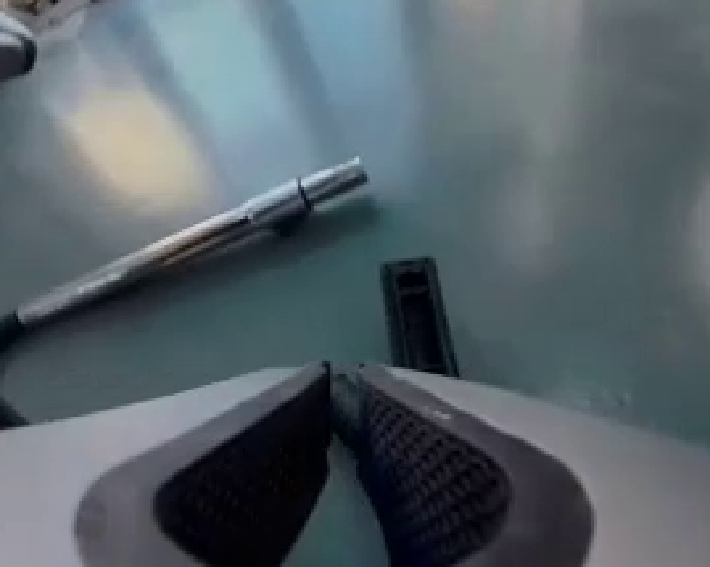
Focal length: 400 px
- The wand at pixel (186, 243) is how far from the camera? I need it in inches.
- About 17.0 inches from the camera.
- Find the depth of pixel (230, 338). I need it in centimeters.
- Somewhere near 39.9 centimeters.
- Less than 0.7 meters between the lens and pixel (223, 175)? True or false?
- True
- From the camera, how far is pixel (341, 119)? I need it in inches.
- Approximately 20.1 inches.
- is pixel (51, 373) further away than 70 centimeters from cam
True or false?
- False
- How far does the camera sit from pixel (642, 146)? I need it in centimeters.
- About 37.2 centimeters.
